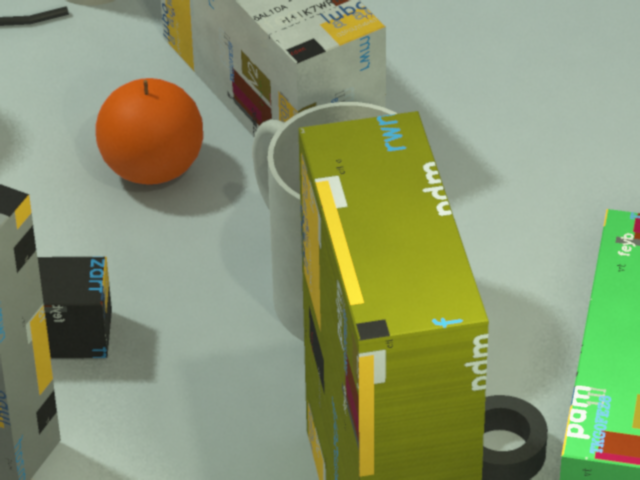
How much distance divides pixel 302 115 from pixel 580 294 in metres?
0.202

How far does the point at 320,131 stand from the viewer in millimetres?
1296

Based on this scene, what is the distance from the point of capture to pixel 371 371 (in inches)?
47.66

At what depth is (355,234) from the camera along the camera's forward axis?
48.95 inches

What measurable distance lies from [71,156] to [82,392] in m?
0.201

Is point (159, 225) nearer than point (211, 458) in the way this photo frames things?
No

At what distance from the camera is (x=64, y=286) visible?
58.28 inches

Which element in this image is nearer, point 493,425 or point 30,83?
point 493,425

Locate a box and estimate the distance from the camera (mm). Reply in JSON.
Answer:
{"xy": [280, 53], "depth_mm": 1547}

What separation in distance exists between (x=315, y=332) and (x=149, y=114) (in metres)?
0.267

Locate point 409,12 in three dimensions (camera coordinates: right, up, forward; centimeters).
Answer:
(6.0, 15.1, 172.4)

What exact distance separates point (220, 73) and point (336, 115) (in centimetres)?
17.3

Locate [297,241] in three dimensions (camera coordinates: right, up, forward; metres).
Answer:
(-0.013, -0.001, 1.455)

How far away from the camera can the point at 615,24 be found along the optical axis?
1712 millimetres

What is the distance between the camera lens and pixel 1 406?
1383 millimetres

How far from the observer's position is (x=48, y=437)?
1.440 meters

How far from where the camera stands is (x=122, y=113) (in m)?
1.570

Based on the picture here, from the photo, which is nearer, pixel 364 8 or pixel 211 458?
pixel 211 458
